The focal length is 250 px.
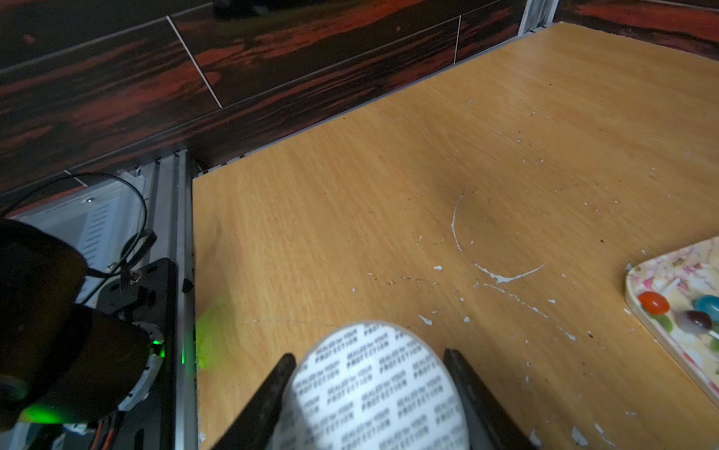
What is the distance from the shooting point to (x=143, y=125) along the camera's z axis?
36.2 centimetres

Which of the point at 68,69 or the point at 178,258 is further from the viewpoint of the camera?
the point at 68,69

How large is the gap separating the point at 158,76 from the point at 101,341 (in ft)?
1.076

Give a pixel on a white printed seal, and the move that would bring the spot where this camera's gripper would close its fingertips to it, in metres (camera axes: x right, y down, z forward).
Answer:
(388, 374), offset (0.006, -0.012, -0.026)

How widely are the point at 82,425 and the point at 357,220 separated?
247 millimetres

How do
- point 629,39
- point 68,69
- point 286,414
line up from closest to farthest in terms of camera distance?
point 286,414
point 68,69
point 629,39

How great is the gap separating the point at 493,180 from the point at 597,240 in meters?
0.103

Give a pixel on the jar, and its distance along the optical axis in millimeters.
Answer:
(373, 393), 66 millimeters

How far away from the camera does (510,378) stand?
172mm

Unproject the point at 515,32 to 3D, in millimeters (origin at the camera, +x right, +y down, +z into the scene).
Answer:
(332, -390, 552)

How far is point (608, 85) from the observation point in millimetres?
350

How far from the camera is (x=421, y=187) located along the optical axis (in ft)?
0.940

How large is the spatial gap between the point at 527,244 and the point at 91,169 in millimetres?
572

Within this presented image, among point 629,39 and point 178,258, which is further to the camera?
point 629,39

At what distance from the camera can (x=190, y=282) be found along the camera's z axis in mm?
255

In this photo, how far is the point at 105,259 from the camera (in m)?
0.290

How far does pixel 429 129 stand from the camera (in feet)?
1.145

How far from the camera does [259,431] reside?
57 mm

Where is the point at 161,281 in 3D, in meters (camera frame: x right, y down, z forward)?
(-0.196, 0.052, 0.242)
